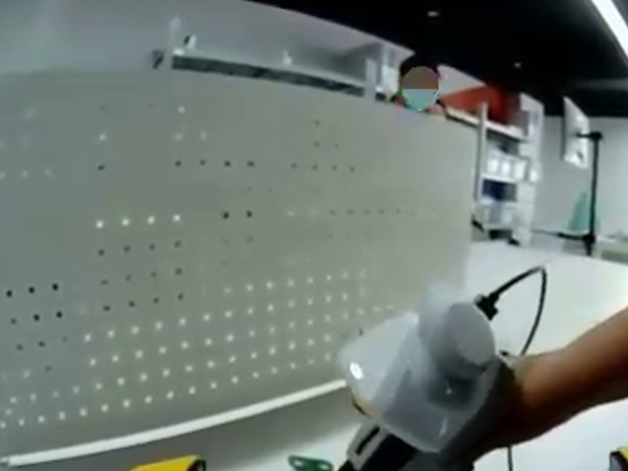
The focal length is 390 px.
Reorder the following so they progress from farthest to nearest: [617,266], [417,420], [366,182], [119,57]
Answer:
[119,57], [617,266], [366,182], [417,420]

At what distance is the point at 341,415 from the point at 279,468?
11.7 centimetres

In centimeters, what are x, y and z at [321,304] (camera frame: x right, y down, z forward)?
(0.8, 8.3, 46.2)

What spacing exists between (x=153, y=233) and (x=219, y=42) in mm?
2798

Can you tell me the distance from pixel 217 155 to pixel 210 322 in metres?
0.168

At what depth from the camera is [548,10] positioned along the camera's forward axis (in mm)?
2609

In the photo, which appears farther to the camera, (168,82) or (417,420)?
(168,82)

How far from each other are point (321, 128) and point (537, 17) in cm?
363.5

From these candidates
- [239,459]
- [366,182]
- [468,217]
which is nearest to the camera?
[239,459]

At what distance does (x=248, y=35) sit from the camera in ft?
9.021

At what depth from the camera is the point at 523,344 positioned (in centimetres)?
60.0

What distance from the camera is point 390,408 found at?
6.27 inches

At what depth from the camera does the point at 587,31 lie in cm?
277.4

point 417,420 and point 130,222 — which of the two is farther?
point 130,222

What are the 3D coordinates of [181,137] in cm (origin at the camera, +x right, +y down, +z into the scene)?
(-13.1, -9.5, 35.2)

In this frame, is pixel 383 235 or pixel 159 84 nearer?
pixel 159 84

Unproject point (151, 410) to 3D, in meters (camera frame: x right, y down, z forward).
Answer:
(-0.183, 0.176, 0.360)

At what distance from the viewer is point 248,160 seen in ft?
1.286

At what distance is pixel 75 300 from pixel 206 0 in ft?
9.782

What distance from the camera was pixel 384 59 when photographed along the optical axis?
9.551 feet

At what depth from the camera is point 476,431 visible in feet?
0.560

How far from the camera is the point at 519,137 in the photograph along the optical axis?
13.930 ft

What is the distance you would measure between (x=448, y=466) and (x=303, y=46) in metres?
3.298
